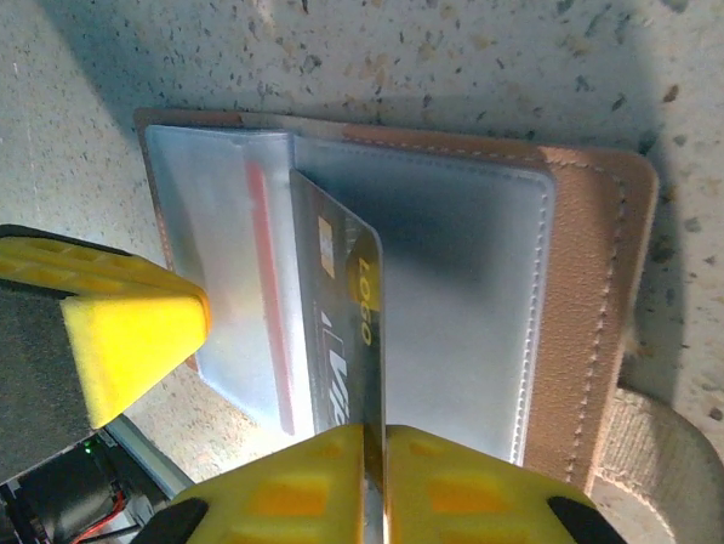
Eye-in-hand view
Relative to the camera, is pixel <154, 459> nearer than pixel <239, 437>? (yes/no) No.
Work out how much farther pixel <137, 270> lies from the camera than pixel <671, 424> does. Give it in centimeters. ~7.0 centimetres.
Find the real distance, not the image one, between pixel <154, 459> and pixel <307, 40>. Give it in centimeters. ~33.5 centimetres.
